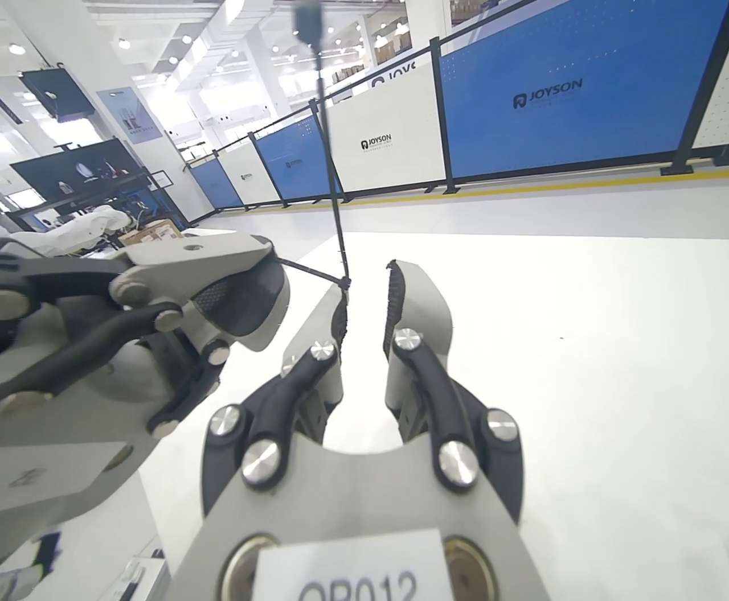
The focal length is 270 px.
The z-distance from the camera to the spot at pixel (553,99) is 6ft.
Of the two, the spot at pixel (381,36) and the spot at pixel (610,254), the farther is the spot at pixel (381,36).
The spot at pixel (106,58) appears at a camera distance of 12ft.
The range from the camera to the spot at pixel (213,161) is 13ft.
